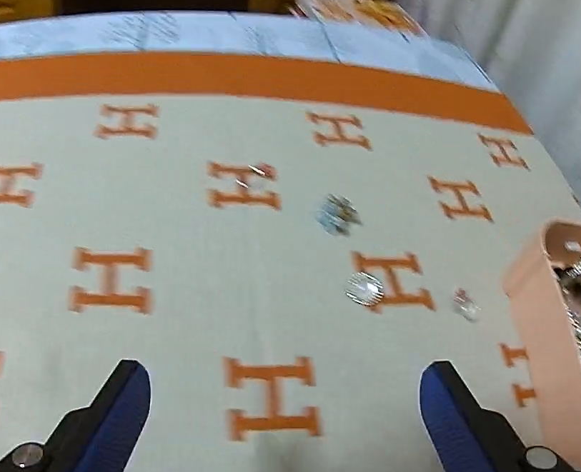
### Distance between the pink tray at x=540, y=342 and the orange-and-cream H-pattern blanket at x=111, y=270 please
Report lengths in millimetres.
269

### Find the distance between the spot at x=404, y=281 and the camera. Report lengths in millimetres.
275

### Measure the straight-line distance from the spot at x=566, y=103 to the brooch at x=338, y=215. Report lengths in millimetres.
472

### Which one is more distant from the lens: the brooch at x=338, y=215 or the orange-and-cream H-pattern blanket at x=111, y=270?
brooch

